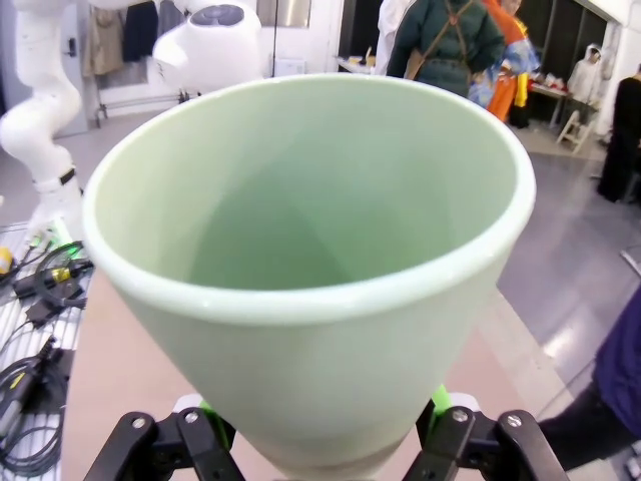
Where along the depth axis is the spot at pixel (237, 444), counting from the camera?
Roughly 355 millimetres.
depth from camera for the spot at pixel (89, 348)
Roughly 422 millimetres.
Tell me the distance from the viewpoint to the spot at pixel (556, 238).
Roughly 2263 millimetres.
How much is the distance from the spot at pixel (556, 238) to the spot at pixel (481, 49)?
Roughly 1461 millimetres.
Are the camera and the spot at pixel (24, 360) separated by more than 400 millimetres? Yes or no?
Yes.
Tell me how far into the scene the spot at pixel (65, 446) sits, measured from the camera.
Roughly 308 millimetres.
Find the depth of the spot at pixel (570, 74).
Roughly 4117 millimetres.
